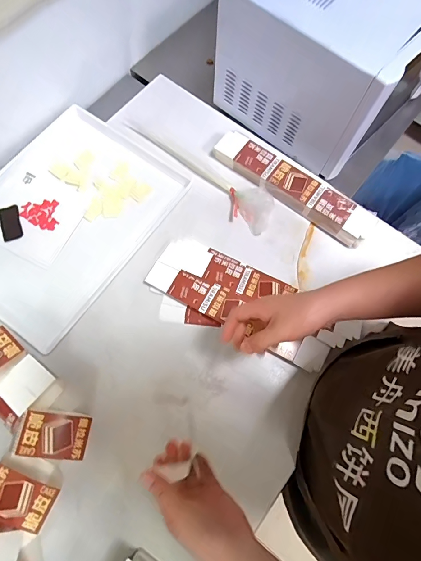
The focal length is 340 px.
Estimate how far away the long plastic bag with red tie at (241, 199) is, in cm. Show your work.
Opposite edges: (130, 127), (271, 214)
Real size ~ 34.0 cm
Size in pixels = sqrt((271 - 130)**2 + (214 - 127)**2) = 166 px
Distance = focal length * real size / size in pixels = 340 * 34.0 / 166 = 69.6 cm
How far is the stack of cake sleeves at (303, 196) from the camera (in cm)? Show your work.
Opposite edges: (222, 138), (366, 235)
Real size ~ 35.2 cm
Size in pixels = sqrt((366 - 222)**2 + (235 - 138)**2) = 174 px
Distance = focal length * real size / size in pixels = 340 * 35.2 / 174 = 68.8 cm
